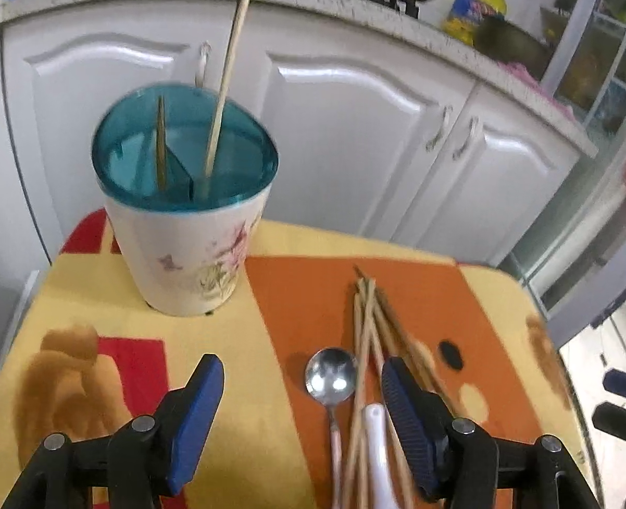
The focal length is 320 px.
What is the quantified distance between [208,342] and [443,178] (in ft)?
2.049

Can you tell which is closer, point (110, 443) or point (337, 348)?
point (110, 443)

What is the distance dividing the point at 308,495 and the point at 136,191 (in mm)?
238

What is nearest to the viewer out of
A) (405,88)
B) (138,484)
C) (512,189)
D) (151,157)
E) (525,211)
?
(138,484)

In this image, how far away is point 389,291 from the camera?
0.317 m

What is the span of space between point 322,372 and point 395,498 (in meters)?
0.109

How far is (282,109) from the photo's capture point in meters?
0.518

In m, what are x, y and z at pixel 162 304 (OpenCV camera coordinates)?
(-0.113, 0.036, 0.221)

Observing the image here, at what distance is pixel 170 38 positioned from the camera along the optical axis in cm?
38.5

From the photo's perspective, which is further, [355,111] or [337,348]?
[355,111]

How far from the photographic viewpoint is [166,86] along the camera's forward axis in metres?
0.196

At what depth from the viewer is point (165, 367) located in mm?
200

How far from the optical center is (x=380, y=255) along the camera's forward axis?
1.156ft

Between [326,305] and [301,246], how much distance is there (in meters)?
0.072

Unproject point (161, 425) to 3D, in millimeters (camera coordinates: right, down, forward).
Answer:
(-40, 45, 70)

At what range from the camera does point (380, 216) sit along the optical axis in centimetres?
73.0

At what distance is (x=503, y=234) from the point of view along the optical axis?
82.7 cm

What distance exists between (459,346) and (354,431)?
15.4cm

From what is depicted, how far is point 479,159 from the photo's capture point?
0.634 m

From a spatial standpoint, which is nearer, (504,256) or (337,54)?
(337,54)

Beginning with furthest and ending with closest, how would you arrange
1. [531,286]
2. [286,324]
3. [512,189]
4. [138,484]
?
[531,286] → [512,189] → [286,324] → [138,484]

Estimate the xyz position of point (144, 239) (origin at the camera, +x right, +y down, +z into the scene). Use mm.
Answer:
(-95, -10, 164)

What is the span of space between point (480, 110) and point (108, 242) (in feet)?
2.186
